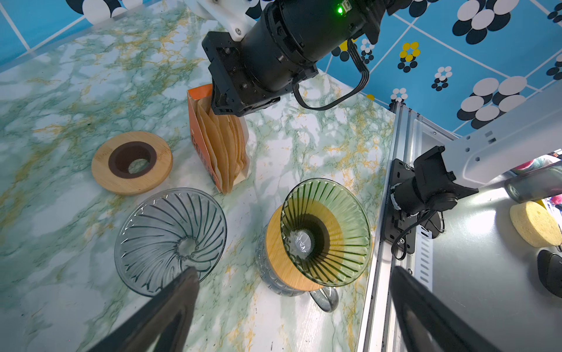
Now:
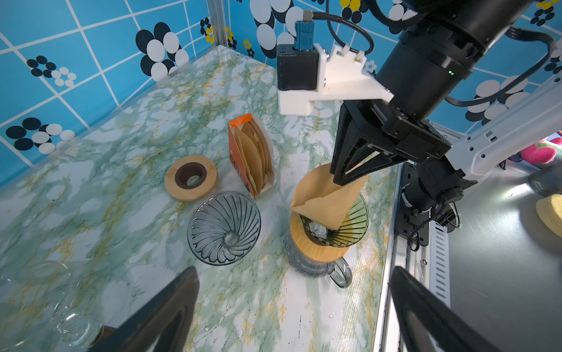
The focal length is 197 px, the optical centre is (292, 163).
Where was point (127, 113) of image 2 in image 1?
[42, 62]
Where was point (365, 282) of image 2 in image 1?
[348, 296]
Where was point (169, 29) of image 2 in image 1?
out of view
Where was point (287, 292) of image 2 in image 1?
[257, 313]
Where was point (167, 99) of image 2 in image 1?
[106, 51]
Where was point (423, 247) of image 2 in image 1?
[409, 255]
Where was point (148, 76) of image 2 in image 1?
[79, 14]
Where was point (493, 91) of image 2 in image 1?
[490, 91]
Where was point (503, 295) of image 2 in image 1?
[479, 304]
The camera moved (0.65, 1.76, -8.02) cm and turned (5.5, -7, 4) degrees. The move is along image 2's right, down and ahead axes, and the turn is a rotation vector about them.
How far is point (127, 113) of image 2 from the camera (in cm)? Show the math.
Match in image 1: (42, 62)
Lens distortion: small, but non-square pixels can throw off triangulation
Estimated depth ≈ 50.0 cm
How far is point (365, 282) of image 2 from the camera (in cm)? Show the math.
Match in image 1: (348, 296)
Lens distortion: small, but non-square pixels can throw off triangulation
Estimated depth ≈ 36.9 cm
